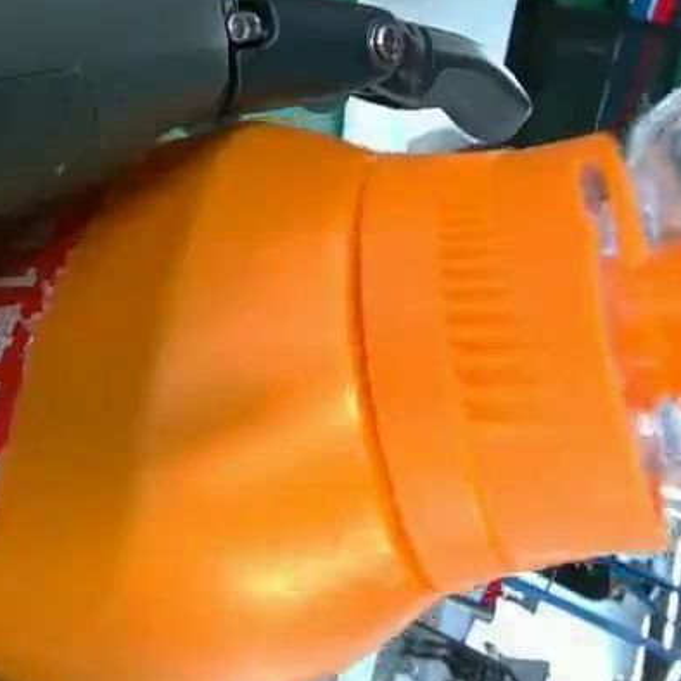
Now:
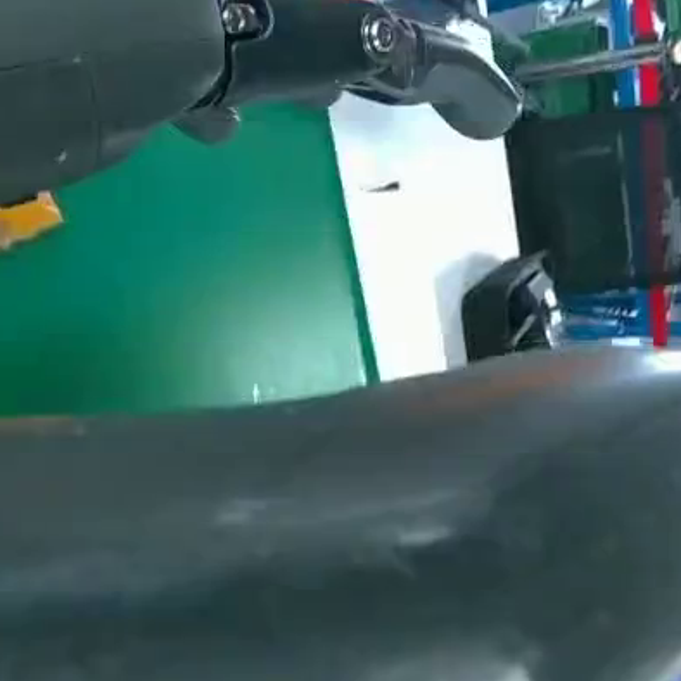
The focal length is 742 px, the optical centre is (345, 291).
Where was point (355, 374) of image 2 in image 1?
hidden
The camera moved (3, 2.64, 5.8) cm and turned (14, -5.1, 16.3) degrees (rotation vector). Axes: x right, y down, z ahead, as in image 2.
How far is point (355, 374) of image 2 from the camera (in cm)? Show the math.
Same point in image 1: hidden, so can't triangulate
Depth: about 63.4 cm
